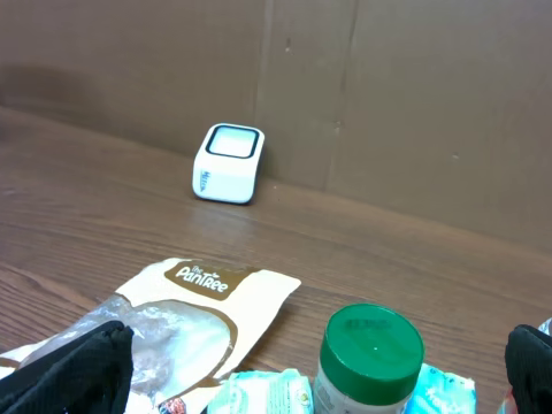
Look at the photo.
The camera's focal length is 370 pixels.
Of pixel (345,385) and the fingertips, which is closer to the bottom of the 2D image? Pixel (345,385)
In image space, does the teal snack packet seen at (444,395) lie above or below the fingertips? Below
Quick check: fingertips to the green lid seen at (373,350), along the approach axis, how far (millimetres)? 101 mm
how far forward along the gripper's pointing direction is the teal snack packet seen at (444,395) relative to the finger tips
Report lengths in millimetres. 121 mm
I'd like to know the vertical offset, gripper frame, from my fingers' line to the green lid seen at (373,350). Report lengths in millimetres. 106 mm down
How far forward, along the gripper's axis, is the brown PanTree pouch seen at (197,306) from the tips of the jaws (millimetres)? 175 mm
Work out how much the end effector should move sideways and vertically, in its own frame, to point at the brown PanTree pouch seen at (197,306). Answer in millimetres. 110 mm to the left, 135 mm down
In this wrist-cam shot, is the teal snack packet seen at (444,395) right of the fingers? Yes
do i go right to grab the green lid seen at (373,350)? Yes
